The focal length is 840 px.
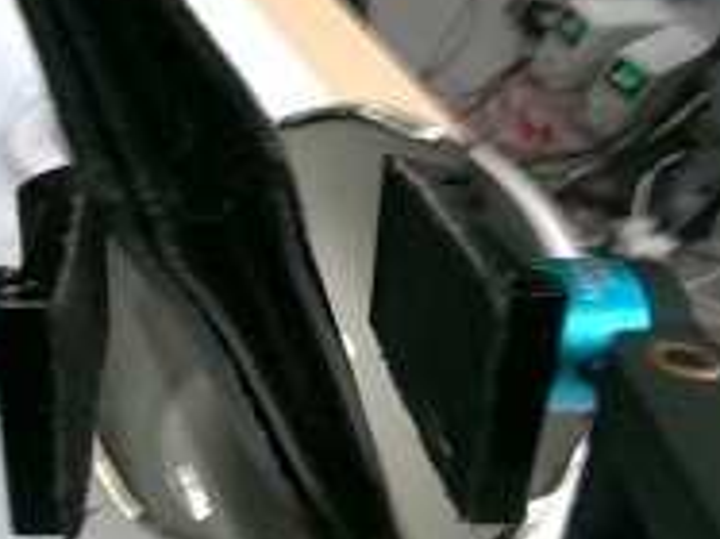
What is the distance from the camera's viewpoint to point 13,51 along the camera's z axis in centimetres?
35.3

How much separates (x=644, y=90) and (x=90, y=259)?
1.541 metres

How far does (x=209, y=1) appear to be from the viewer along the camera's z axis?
424 mm

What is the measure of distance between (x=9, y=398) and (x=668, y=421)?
2.26 inches

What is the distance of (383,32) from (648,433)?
1.659 meters

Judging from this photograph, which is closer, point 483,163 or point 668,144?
point 483,163

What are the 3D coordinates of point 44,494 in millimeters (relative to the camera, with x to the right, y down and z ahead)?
(-32, 23, 80)

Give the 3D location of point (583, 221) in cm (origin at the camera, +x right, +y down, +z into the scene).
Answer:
(34.1, -7.6, 143.7)

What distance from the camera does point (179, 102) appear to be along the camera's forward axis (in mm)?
92

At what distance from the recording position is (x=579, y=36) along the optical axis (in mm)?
1597

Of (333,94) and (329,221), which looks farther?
(333,94)

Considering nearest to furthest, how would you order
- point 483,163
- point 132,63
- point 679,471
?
point 679,471 < point 132,63 < point 483,163

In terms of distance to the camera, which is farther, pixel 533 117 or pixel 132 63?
pixel 533 117

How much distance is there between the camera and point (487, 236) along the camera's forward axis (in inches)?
3.92

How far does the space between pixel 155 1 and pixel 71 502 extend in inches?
2.13

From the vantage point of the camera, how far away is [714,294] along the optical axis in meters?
1.422

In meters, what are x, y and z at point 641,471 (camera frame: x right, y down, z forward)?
(0.022, 0.016, 0.073)

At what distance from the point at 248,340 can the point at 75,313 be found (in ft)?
0.097

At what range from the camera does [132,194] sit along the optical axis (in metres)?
0.096

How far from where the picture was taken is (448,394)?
10.0 centimetres

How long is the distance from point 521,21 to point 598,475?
6.069ft

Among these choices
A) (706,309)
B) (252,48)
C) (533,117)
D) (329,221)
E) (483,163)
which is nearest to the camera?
(483,163)

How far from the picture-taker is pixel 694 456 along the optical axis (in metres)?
0.068
